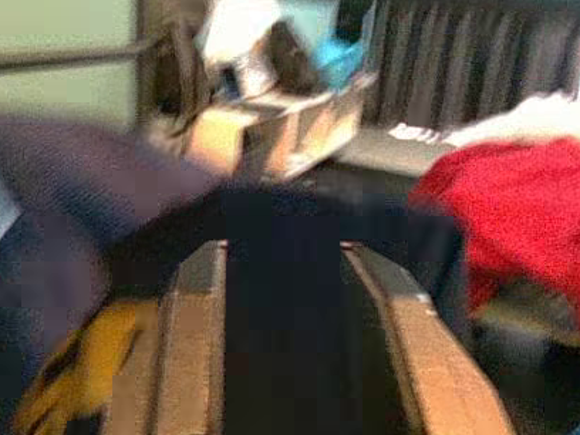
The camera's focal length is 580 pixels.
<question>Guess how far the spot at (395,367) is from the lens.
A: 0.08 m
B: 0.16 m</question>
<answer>A: 0.08 m</answer>
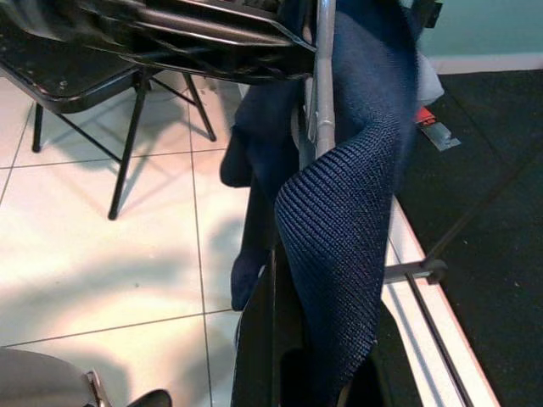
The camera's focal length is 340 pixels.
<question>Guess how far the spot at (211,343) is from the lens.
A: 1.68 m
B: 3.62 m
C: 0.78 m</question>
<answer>C: 0.78 m</answer>
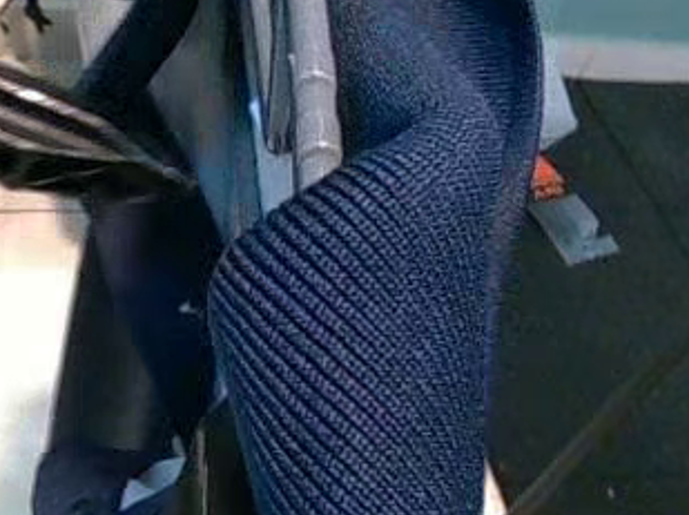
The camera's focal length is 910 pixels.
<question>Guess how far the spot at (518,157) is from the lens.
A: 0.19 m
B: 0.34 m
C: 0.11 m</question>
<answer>C: 0.11 m</answer>
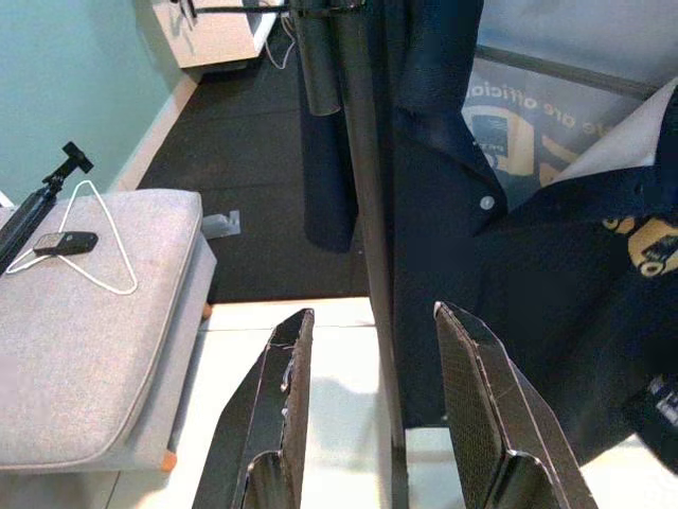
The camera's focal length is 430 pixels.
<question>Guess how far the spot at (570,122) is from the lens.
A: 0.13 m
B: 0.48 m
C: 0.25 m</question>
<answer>C: 0.25 m</answer>
